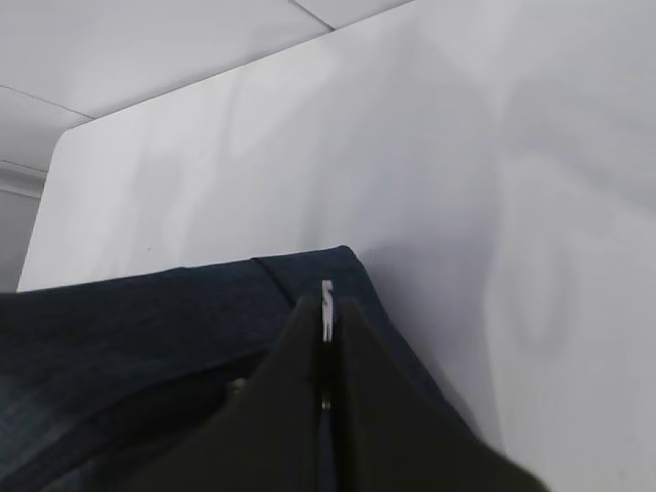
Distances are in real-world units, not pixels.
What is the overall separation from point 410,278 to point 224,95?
23.8 cm

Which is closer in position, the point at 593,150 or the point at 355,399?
the point at 355,399

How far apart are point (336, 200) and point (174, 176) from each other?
201 mm

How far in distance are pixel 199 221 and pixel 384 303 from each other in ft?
0.641

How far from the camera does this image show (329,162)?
11.87 inches

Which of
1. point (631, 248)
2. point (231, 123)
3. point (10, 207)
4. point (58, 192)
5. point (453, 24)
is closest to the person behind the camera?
point (631, 248)

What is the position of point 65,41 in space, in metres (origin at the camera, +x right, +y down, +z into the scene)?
(-0.211, -0.148, 0.404)

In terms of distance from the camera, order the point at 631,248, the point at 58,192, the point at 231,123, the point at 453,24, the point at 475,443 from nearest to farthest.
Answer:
1. the point at 475,443
2. the point at 631,248
3. the point at 453,24
4. the point at 231,123
5. the point at 58,192

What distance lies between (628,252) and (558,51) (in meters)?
0.091

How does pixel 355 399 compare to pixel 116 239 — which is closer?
pixel 355 399

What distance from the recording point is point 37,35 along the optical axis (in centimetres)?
39.7

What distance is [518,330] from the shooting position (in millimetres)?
204

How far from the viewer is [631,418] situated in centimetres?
17.1

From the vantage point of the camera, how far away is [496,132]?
22.9 cm

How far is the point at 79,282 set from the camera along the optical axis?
536mm

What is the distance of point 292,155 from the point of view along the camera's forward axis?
32.8cm

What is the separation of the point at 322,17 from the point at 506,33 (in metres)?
0.127

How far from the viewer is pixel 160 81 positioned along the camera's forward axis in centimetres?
46.0

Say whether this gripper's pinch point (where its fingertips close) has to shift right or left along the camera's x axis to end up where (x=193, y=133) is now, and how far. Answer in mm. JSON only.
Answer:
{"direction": "left", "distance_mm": 115}

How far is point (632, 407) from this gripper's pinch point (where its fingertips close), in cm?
12.1

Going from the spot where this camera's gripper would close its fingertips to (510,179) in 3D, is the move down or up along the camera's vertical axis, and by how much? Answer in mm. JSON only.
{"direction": "up", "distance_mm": 46}

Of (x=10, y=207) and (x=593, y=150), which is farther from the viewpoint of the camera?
(x=10, y=207)

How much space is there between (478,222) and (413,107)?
0.250 feet

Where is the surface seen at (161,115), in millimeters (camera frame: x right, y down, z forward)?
(-159, -106, 477)

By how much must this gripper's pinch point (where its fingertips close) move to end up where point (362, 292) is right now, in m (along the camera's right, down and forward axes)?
(0.016, 0.006, 0.116)

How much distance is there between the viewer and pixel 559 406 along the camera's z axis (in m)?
0.188

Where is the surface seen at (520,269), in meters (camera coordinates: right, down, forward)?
(0.078, 0.017, 0.208)
